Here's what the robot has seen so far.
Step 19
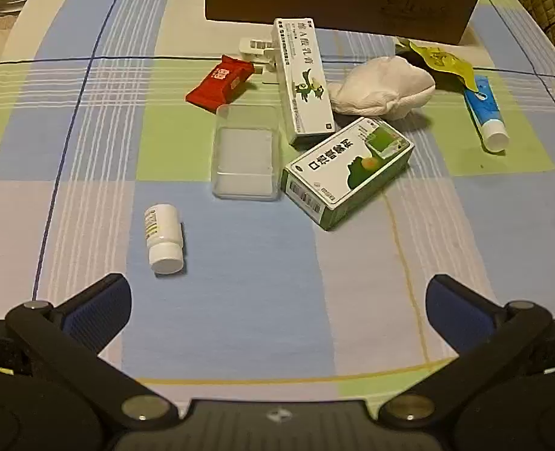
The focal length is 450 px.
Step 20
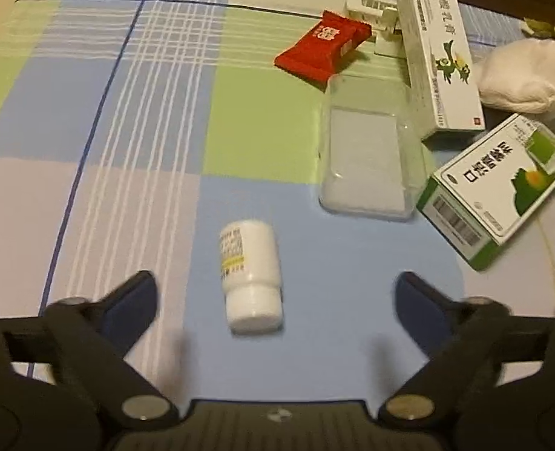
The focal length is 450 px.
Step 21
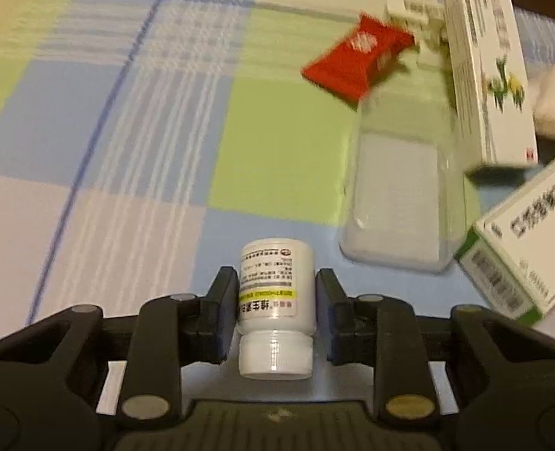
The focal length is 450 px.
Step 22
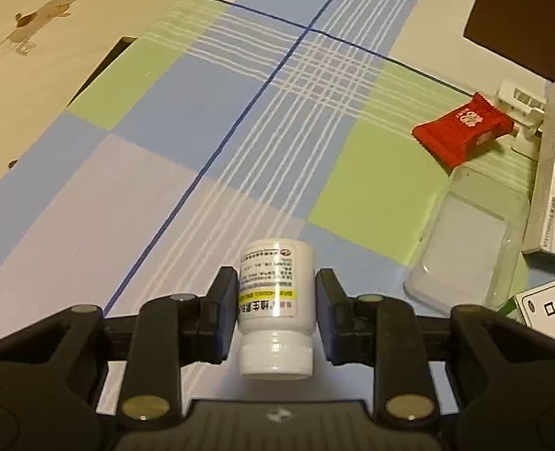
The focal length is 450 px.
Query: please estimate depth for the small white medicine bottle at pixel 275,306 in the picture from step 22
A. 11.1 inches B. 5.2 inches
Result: B.
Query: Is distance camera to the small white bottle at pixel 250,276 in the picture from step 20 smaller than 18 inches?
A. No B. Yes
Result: B.
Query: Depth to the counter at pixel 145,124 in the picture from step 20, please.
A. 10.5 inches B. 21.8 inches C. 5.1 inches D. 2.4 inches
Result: A.
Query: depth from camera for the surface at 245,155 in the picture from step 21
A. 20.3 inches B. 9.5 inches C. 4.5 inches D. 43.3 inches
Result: B.
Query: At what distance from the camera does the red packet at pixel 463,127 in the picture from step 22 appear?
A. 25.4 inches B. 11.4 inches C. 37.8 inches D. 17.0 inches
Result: B.
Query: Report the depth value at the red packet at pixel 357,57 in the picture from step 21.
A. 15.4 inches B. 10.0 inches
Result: B.
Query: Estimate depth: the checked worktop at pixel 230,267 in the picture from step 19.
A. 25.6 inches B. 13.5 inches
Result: B.
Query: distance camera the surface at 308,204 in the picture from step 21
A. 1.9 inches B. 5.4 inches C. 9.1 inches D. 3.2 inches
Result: C.
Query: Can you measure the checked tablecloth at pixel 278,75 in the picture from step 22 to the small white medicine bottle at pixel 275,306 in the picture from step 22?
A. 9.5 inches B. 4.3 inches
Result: A.
